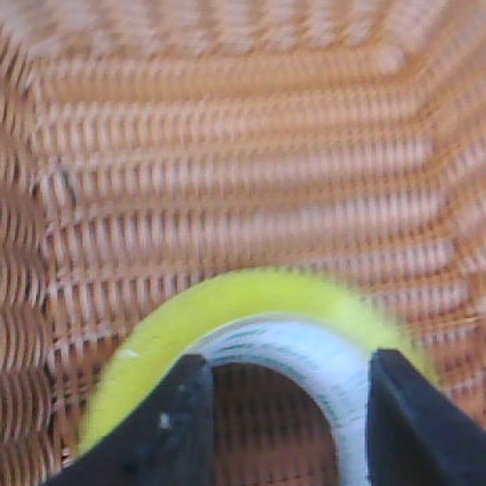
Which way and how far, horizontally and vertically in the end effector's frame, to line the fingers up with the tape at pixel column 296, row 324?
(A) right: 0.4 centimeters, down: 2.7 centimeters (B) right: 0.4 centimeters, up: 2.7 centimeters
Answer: (A) right: 0.4 centimeters, down: 2.7 centimeters
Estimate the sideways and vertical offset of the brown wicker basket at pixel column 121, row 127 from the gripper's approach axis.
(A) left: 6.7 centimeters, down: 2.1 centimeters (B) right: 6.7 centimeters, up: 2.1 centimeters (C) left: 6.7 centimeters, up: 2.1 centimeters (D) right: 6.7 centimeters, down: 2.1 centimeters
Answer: (C) left: 6.7 centimeters, up: 2.1 centimeters
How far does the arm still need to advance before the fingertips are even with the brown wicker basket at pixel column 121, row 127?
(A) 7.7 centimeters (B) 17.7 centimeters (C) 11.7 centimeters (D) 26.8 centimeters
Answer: (B) 17.7 centimeters
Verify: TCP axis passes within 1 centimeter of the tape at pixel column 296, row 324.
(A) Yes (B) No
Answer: (B) No
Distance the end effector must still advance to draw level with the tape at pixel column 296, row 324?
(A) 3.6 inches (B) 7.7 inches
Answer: (A) 3.6 inches
